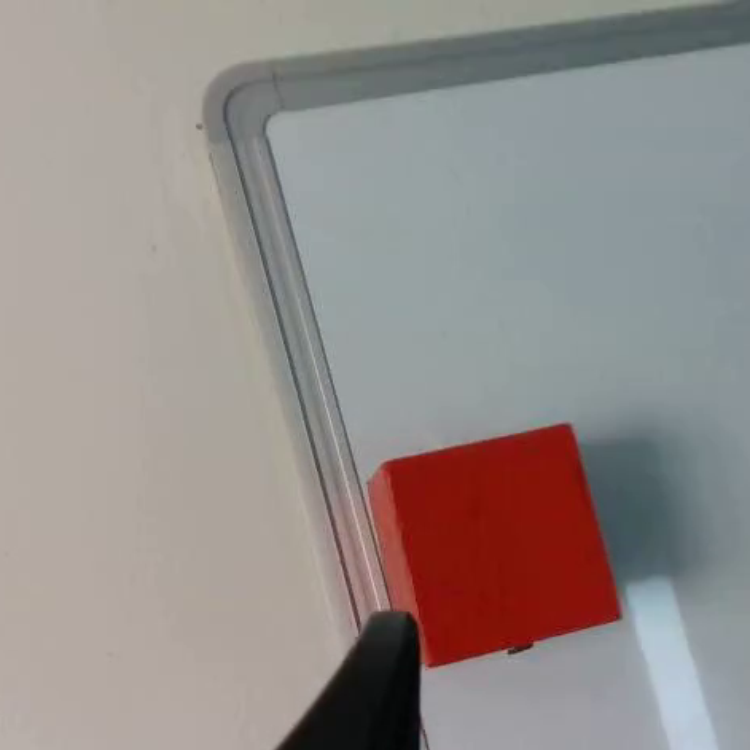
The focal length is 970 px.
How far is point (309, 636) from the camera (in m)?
0.288
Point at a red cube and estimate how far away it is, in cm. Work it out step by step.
Location: (497, 540)
Endpoints: (470, 444), (517, 649)
Size in the image = sqrt((517 - 470)^2 + (649 - 444)^2) = 210 px
Actual size ≈ 5.3 cm
Depth = focal length * actual size / size in the image = 970 * 5.3 / 210 = 24.5 cm
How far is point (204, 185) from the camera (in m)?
0.318
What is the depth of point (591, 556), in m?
0.251
